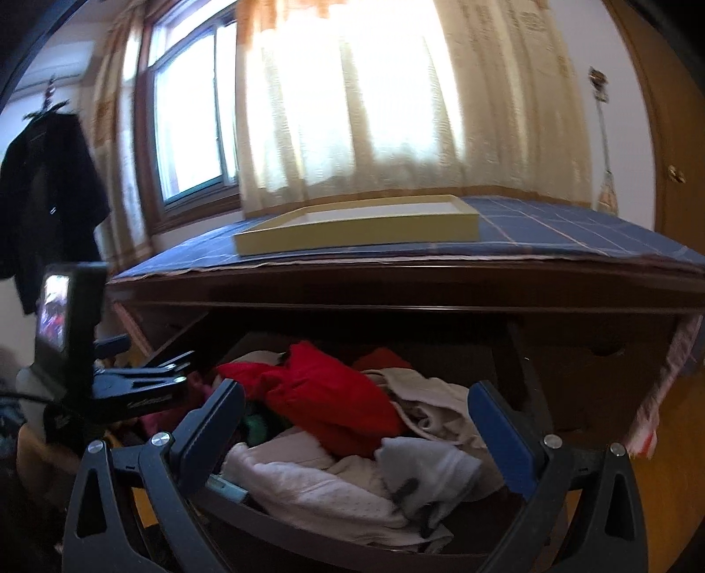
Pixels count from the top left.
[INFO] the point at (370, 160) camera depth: 70.2 centimetres
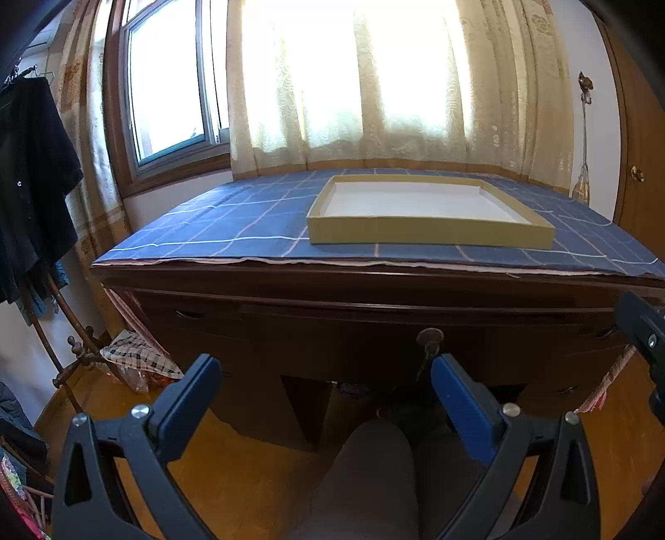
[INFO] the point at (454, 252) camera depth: 23.6 centimetres
